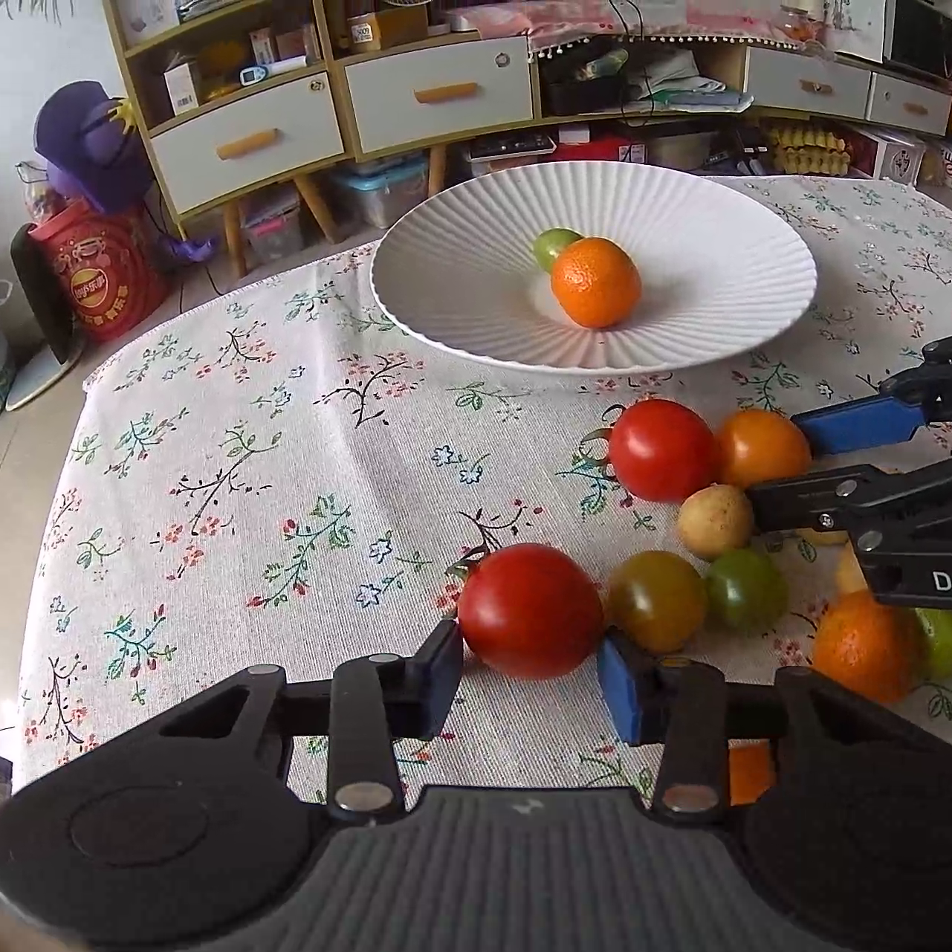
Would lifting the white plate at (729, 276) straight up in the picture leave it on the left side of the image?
No.
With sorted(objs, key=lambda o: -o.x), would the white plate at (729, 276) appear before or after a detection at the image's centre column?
Before.
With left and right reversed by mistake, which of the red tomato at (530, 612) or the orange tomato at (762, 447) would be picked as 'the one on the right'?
The red tomato.
